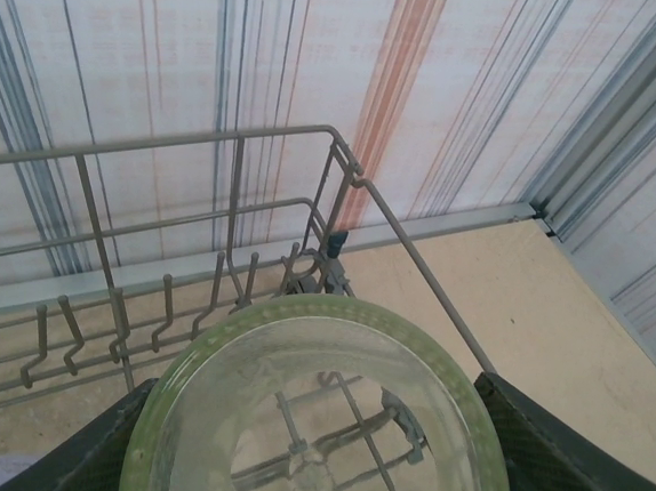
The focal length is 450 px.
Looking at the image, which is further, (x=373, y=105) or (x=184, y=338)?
(x=373, y=105)

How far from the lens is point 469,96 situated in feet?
1.33

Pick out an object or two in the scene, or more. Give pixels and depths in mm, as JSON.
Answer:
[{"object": "yellow-green cup", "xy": [295, 320], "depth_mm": 91}]

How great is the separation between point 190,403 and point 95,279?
34.7 cm

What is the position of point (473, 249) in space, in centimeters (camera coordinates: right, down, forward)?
(15.8, 0.4, 48.8)

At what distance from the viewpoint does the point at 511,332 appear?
0.43 meters

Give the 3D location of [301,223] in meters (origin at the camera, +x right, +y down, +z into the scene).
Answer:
(-0.027, -0.023, 0.450)

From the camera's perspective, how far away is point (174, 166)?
341 millimetres

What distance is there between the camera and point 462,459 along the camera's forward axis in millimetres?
80

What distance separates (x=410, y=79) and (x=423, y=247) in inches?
7.02

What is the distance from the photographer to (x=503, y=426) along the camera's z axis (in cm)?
8.3

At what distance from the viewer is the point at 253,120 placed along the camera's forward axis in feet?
1.11

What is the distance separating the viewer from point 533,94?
17.16 inches

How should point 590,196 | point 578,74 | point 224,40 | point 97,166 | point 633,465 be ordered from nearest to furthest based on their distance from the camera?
1. point 224,40
2. point 97,166
3. point 633,465
4. point 578,74
5. point 590,196

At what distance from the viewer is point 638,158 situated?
494 millimetres

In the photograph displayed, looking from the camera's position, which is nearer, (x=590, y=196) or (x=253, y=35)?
(x=253, y=35)

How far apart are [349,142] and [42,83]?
9.19 inches

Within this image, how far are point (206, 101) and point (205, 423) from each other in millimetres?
269
